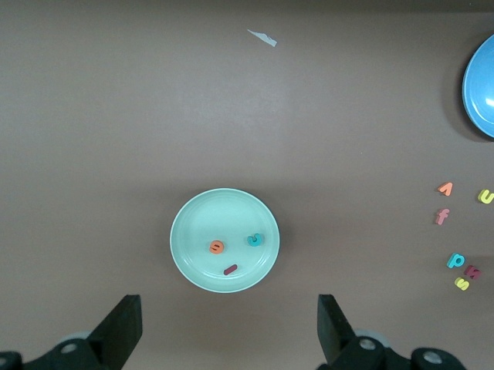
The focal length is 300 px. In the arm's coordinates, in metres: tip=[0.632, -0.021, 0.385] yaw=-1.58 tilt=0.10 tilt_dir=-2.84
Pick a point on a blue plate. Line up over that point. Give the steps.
Blue plate: at (228, 216)
Going straight down, the gripper lands at: (237, 183)
Gap right in the image ≈ -0.017 m
Gap up in the image ≈ -0.060 m
Image right, in the arm's axes = (cos(yaw), sin(yaw)) = (cos(-1.58), sin(-1.58)) = (-0.009, -1.000)
Image up, in the arm's axes = (-sin(yaw), cos(yaw)) = (1.000, -0.009)
Move = gap right · image right + gap up · image up = -0.017 · (-0.009, -1.000) + (-0.060) · (1.000, -0.009) = (-0.060, 0.018) m
New position = tip + move = (0.632, -0.021) + (-0.060, 0.018) = (0.572, -0.003) m
Distance to move = √((-0.060)² + 0.018²) = 0.063 m
Lined up before the move (within 0.02 m)? 0.063 ≥ 0.02, so no
